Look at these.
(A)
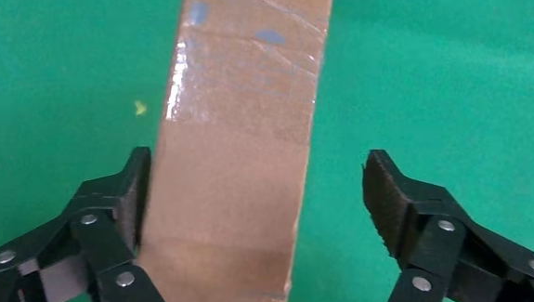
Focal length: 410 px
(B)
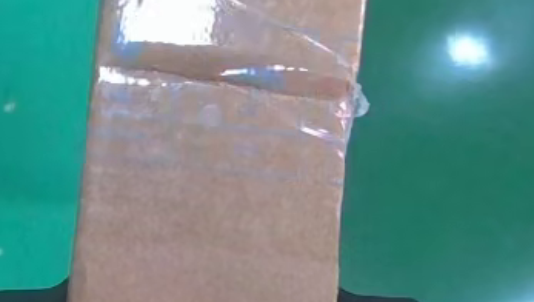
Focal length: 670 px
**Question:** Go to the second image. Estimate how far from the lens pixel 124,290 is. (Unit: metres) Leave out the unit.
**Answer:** 0.121

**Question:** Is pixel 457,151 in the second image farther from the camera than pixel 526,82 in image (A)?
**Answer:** Yes

